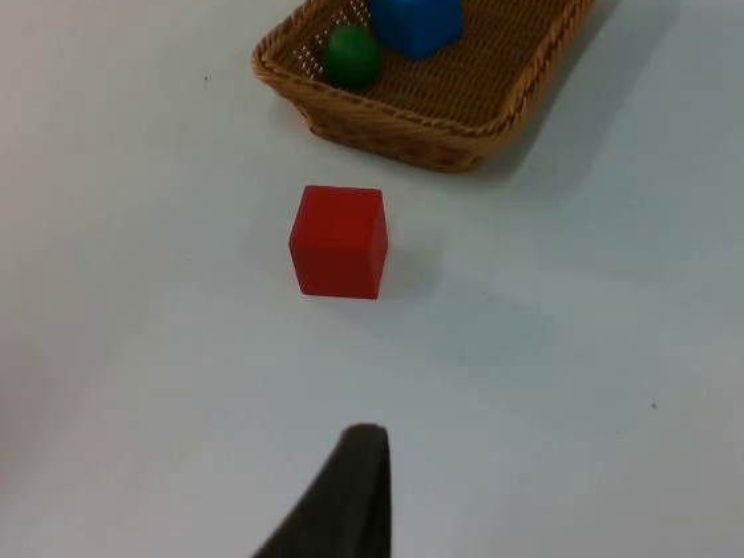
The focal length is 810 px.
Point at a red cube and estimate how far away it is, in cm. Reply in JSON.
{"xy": [339, 241], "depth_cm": 45.5}
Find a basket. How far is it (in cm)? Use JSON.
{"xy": [439, 140], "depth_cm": 50.1}
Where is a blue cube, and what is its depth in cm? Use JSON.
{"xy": [415, 7], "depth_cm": 58.8}
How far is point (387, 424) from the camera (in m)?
0.43
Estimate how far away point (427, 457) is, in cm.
42.1
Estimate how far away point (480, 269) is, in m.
0.50
